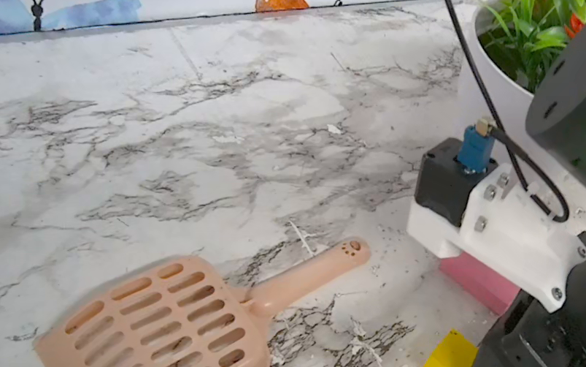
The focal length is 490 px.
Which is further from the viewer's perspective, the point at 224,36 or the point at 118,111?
the point at 224,36

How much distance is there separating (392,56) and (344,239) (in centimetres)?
23.8

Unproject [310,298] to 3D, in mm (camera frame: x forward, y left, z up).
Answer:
(340, -12, -73)

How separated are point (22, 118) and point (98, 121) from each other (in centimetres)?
4.3

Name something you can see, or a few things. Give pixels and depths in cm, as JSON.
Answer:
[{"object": "white pot", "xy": [499, 63], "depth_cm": 35.4}]

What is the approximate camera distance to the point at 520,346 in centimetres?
18.4

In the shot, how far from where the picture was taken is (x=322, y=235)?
0.376m

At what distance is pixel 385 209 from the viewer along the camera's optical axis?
1.298 feet

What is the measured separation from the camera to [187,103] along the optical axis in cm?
45.6

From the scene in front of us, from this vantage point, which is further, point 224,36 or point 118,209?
point 224,36

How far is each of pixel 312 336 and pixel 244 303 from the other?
46 mm

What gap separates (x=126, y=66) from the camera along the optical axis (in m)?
0.477

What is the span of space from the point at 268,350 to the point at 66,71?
266 mm

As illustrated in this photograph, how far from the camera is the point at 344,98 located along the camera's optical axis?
478 millimetres

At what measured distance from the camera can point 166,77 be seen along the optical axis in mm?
473

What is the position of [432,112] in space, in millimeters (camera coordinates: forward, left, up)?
(481, -134, 65)

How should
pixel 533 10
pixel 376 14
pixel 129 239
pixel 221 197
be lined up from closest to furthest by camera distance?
pixel 533 10, pixel 129 239, pixel 221 197, pixel 376 14

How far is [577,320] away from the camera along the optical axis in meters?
0.178
